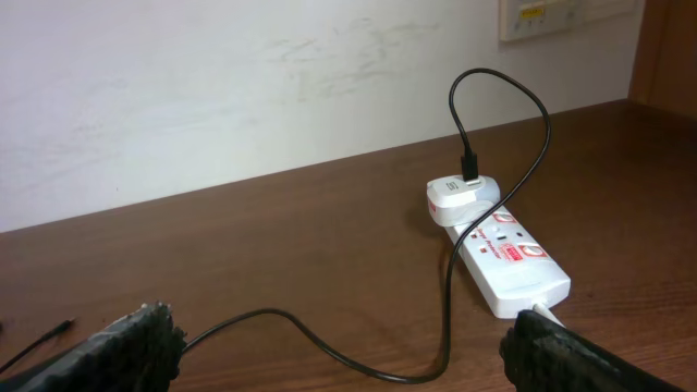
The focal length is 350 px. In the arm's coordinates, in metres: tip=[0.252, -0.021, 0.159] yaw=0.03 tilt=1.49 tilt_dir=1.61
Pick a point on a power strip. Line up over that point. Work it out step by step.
Power strip: pixel (521, 279)
Going straight down, the gripper lands: below the image
Error right in the image ≈ 0.115 m
Error up in the image ≈ 0.150 m
Image right, in the arm's axes = (cos(yaw), sin(yaw)) = (cos(0.03), sin(0.03)) = (1.000, 0.030)
Image up, in the arm's axes = (-sin(yaw), cos(yaw)) = (-0.030, 1.000)
Move = error right × image right + error up × image up = 0.115 × (1.000, 0.030) + 0.150 × (-0.030, 1.000) = (0.111, 0.153) m
Target = tip + move = (0.252, -0.021) + (0.111, 0.153) = (0.363, 0.132) m
Length of the move = √(0.111² + 0.153²) = 0.189 m
Lined up to begin with (within 0.02 m)? 0.189 ≥ 0.02, so no
